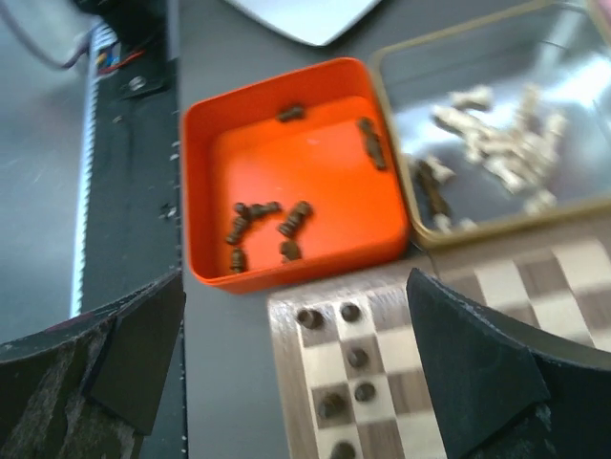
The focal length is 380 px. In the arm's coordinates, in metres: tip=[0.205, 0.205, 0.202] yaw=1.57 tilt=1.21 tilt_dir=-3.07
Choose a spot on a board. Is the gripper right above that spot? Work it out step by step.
Board: pixel (552, 286)
Where the gripper would land: (340, 323)
Gap right in the picture ≈ 0.159 m
Gap up in the picture ≈ 0.022 m
Picture right, in the arm's axes = (cos(yaw), sin(yaw)) = (cos(1.57), sin(1.57)) = (0.001, 1.000)
Picture up, in the arm's axes = (-sin(yaw), cos(yaw)) = (-1.000, 0.001)
Move = gap right × picture right + gap up × picture up = 0.159 × (0.001, 1.000) + 0.022 × (-1.000, 0.001) = (-0.022, 0.159) m
Goal = tip + move = (0.205, 0.205) + (-0.022, 0.159) = (0.183, 0.364) m
Distance to move = √((-0.022)² + 0.159²) = 0.161 m
Lined up (within 0.02 m)? 0.161 ≥ 0.02, so no
